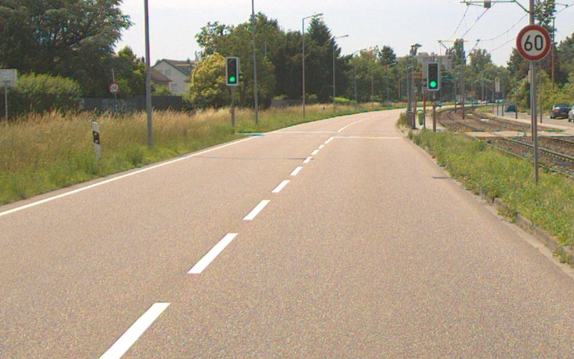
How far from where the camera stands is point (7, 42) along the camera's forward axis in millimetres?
69569

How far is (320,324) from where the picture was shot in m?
7.34

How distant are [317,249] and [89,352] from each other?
15.1 feet

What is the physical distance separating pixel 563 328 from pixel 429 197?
10.1 m

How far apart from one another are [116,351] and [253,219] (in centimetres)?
738

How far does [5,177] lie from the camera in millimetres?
18797

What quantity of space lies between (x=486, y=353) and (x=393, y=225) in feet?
22.2

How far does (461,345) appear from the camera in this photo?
6.57 m

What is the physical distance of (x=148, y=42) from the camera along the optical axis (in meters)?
32.4

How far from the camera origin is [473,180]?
18977 millimetres

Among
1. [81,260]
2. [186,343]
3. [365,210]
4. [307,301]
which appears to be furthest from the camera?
[365,210]

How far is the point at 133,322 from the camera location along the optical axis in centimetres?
751

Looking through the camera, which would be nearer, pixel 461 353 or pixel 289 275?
pixel 461 353

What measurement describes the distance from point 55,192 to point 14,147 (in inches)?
162

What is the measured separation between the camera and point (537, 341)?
22.1 ft

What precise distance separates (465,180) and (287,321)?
13.6 metres

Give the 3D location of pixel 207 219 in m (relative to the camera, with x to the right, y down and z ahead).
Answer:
(-1.02, 0.48, 14.14)

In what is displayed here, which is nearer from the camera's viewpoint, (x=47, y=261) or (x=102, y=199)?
(x=47, y=261)

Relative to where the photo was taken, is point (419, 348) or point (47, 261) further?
point (47, 261)

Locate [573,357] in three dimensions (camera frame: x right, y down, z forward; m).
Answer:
(1.67, 0.99, 6.23)

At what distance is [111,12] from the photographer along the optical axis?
7556 centimetres

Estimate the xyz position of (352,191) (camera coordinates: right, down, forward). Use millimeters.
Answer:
(1099, 198, 18159)

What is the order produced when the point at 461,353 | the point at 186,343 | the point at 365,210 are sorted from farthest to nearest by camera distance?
the point at 365,210 → the point at 186,343 → the point at 461,353
